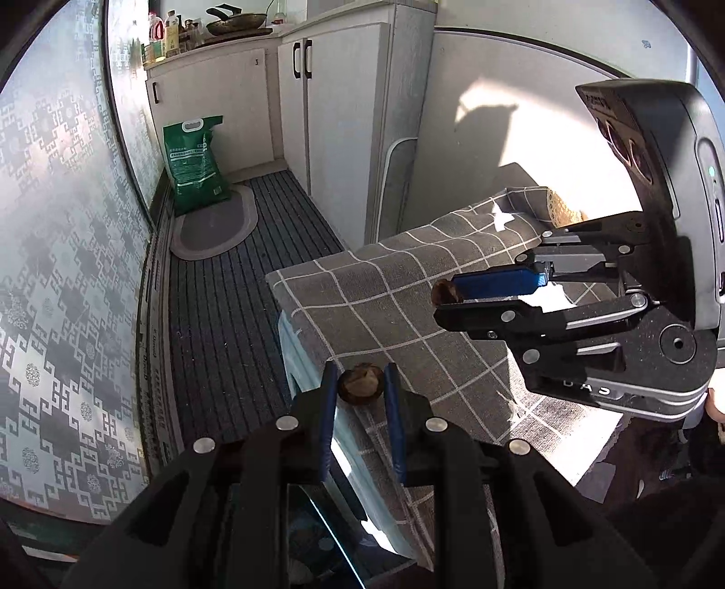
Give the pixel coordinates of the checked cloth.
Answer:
[399,290]

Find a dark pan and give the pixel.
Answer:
(236, 20)

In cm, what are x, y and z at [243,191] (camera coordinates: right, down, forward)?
(-54.2, -50.3, 114.7)

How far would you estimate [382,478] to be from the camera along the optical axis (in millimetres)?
107

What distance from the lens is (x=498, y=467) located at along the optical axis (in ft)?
0.202

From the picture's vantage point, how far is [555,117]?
207mm

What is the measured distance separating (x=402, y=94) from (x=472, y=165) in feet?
0.659

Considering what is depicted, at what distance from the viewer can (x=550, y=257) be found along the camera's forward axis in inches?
4.94

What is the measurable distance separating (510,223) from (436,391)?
0.706ft

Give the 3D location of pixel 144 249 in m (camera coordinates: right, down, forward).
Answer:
(-0.666, -0.157, 0.662)

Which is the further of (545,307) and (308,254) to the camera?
(308,254)

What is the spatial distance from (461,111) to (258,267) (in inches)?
28.38

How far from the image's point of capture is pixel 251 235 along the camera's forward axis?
940 mm

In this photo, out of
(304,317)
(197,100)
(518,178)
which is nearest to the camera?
(304,317)

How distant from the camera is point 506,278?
0.141 m

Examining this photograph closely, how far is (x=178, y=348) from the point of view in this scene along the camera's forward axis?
63.6 centimetres

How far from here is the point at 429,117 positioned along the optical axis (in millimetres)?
403

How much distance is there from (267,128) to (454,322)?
1.330 metres

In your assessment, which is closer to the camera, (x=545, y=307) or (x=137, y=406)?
(x=545, y=307)
